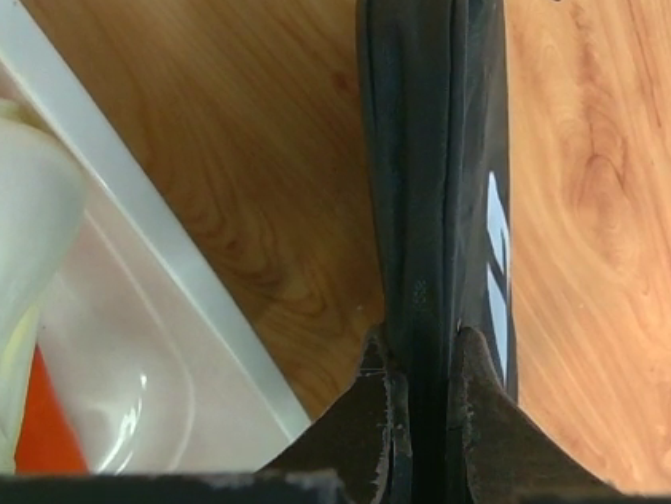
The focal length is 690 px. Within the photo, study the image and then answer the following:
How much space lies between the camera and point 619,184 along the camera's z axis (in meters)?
0.40

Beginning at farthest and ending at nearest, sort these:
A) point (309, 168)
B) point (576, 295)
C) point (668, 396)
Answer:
point (668, 396) → point (576, 295) → point (309, 168)

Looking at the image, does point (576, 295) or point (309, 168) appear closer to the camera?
point (309, 168)

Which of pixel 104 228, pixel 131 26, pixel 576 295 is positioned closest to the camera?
pixel 104 228

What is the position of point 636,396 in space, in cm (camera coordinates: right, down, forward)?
(24.0, 11.6, 52.0)

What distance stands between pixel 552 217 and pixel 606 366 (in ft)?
0.53

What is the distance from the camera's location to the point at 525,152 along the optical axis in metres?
0.34

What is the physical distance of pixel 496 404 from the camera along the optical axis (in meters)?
0.10

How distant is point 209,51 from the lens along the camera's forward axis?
0.766 feet

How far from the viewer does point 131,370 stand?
9.79 inches

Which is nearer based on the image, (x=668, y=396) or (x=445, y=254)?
(x=445, y=254)

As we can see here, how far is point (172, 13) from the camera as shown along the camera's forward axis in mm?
223

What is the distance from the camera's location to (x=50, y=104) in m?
0.14

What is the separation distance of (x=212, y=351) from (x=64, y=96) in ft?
0.25

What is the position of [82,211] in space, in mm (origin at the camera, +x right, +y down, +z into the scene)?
(-52, -8, 151)

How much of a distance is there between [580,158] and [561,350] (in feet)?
0.43

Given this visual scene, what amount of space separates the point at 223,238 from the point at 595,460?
0.40 meters

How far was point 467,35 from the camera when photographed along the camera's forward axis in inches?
5.47

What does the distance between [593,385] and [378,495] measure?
44.9 centimetres

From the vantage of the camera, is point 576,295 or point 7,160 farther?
point 576,295

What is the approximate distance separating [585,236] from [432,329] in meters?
0.31

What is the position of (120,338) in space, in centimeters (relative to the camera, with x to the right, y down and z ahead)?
(-6.9, 2.9, 23.7)

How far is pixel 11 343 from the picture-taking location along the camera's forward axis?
0.506ft
